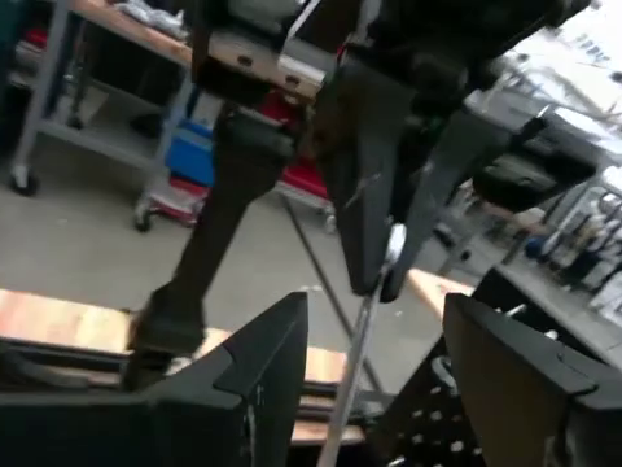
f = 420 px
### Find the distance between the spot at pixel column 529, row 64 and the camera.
Depth: 4478 mm.

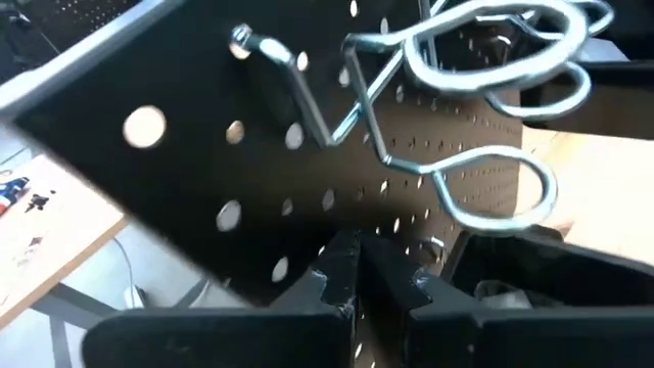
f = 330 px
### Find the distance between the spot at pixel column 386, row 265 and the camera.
Depth: 77 mm.

